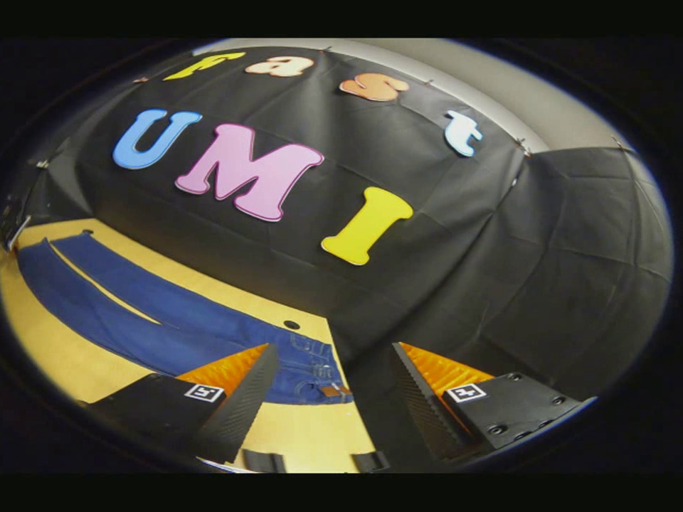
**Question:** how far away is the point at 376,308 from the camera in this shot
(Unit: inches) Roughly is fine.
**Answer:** 29 inches

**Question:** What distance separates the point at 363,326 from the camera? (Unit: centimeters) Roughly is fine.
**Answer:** 76 centimeters

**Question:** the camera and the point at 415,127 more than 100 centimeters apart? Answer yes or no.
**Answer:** no

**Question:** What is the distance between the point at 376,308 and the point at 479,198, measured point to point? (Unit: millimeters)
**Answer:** 563 millimeters

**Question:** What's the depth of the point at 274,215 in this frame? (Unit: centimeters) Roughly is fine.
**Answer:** 60 centimeters

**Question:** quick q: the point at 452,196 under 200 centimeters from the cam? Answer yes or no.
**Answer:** yes

